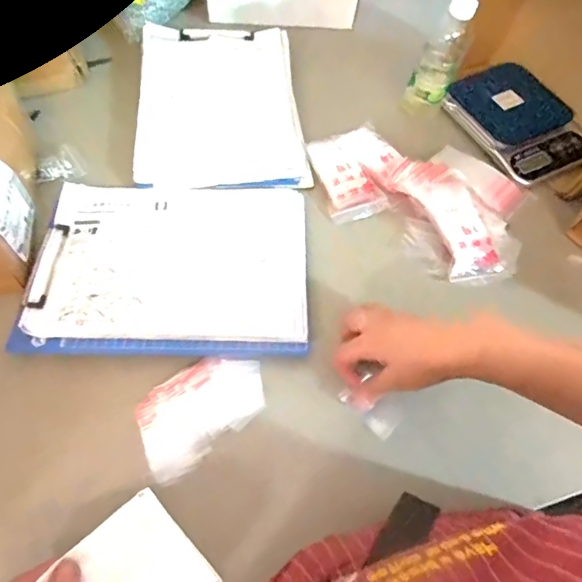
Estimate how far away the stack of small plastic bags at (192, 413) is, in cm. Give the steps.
Opposite edges: (143, 446), (260, 374)
Actual size ≈ 13.7 cm
Apparent size = √((260 - 143)² + (446 - 374)²) = 137 px
Focal length ≈ 470 px
Distance from the camera = focal length · actual size / apparent size = 470 · 13.7 / 137 = 47.0 cm
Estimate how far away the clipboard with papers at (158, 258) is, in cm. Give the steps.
Opposite edges: (32, 268), (306, 272)
Actual size ≈ 31.6 cm
Apparent size = √((306 - 32)² + (272 - 268)²) = 274 px
Distance from the camera = focal length · actual size / apparent size = 470 · 31.6 / 274 = 54.2 cm
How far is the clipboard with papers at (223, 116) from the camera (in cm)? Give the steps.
Opposite edges: (132, 168), (311, 168)
Actual size ≈ 25.6 cm
Apparent size = 311 - 132 = 179 px
Distance from the camera = focal length · actual size / apparent size = 470 · 25.6 / 179 = 67.2 cm
